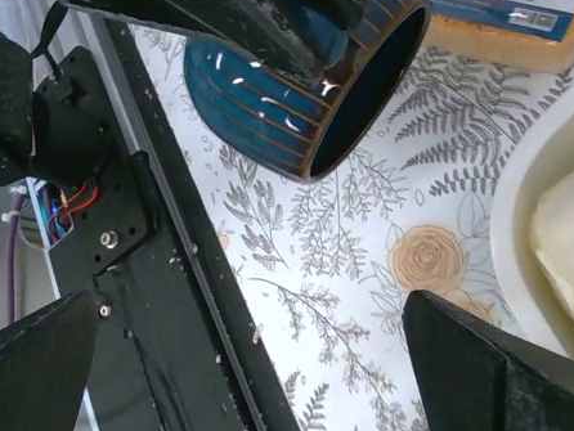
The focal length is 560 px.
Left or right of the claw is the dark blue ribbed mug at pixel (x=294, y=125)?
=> right
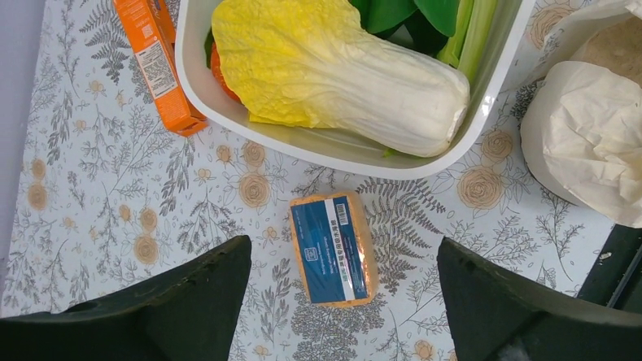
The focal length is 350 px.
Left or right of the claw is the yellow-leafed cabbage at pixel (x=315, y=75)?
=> left
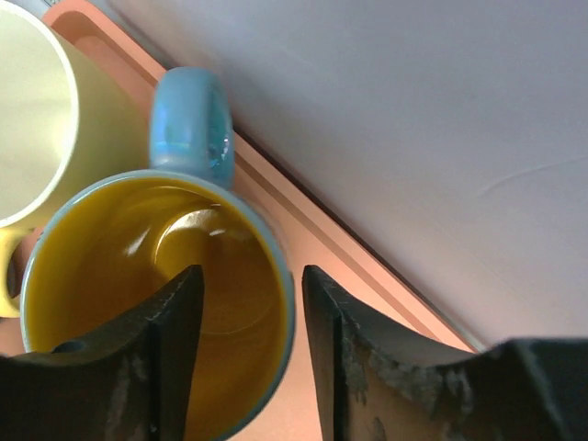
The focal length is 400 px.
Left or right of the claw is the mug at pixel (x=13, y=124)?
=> left
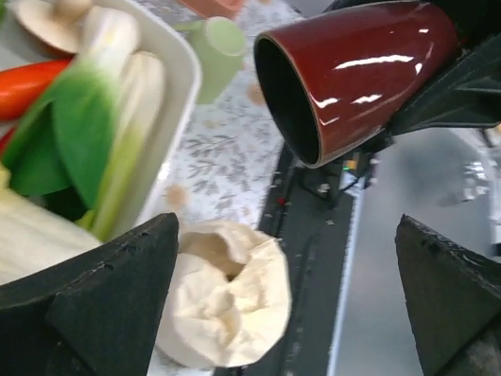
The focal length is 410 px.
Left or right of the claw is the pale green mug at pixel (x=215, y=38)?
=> left
